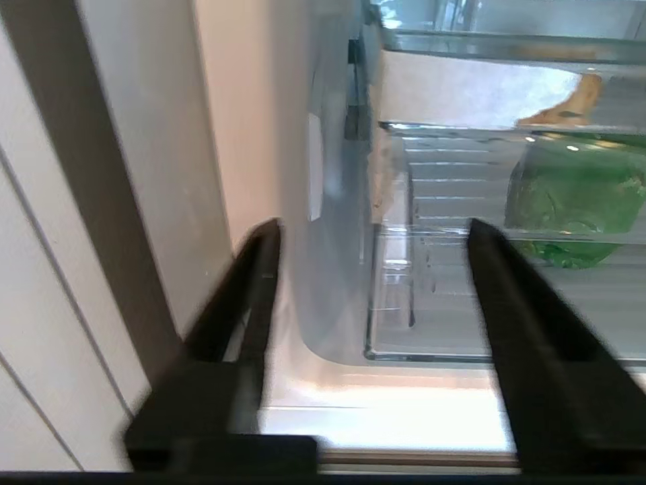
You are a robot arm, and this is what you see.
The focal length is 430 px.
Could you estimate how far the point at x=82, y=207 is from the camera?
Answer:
Its depth is about 0.170m.
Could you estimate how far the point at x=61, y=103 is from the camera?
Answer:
Its depth is about 0.131m.
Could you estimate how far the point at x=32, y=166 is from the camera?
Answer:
Its depth is about 0.154m.
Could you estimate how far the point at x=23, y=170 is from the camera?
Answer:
Its depth is about 0.155m.
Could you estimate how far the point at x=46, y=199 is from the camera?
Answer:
Its depth is about 0.167m.
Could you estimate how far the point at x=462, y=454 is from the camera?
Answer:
Its depth is about 0.209m.
